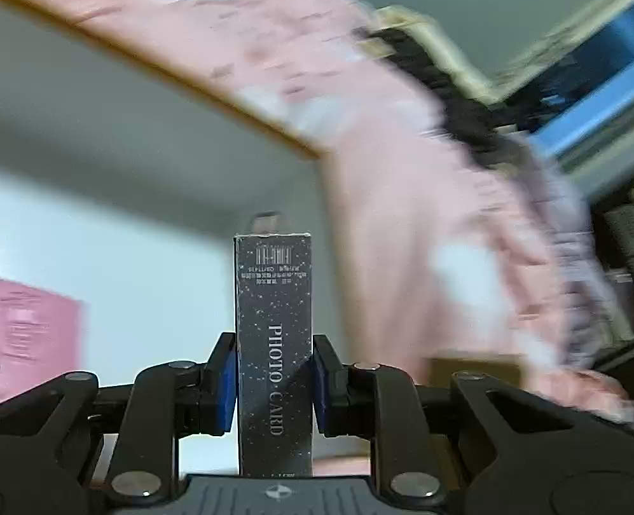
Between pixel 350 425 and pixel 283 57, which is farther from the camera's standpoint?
pixel 283 57

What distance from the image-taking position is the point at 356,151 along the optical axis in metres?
0.447

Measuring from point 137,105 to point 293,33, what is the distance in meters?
0.533

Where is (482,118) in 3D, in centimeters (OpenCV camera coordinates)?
(35.7, -29.0, 93.8)

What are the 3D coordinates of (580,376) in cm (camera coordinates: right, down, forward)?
(46.1, 21.1, 71.8)

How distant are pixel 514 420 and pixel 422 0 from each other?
219.5 centimetres

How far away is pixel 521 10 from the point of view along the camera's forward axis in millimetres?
1940

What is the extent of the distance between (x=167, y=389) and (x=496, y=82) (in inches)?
89.55

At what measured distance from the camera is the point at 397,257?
1.300ft

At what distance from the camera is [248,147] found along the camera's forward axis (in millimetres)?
328

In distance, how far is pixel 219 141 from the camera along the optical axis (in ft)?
1.042

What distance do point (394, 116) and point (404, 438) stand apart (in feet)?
1.551

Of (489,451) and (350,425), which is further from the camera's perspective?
(350,425)

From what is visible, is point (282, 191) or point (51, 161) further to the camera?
point (282, 191)

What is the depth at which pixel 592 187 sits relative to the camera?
7.392 ft

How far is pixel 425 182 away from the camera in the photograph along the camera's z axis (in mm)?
438

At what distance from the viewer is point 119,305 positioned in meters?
0.299

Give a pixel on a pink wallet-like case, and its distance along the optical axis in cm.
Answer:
[18, 343], 21.6 cm
